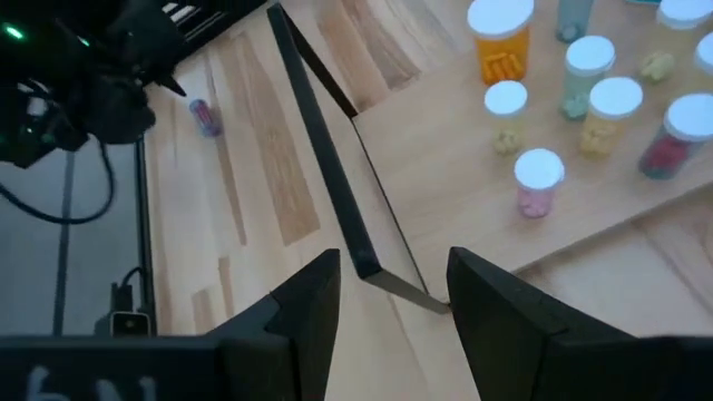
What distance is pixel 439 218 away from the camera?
0.290 metres

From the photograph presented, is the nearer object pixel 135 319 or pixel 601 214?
pixel 601 214

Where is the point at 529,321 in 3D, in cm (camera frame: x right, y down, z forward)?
(3.0, 2.1, 6.3)

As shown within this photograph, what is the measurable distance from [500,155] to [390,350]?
188 mm

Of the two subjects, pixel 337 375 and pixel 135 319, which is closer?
pixel 337 375

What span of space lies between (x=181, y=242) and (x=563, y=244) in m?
0.420

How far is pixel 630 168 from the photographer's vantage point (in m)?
0.249

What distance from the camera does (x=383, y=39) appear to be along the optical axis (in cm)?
44.5

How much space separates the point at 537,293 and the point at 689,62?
0.298 metres

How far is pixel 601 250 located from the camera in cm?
27.7

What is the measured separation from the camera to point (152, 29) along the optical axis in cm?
37.2

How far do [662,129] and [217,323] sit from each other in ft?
1.364

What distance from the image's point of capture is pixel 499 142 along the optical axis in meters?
0.274

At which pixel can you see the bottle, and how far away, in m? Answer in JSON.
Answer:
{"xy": [205, 117], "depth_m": 0.505}

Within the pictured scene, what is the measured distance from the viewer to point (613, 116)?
0.209m

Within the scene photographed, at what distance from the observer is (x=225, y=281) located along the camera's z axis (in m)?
0.404

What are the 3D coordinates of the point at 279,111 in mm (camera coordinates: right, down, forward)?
(-106, -119, 469)
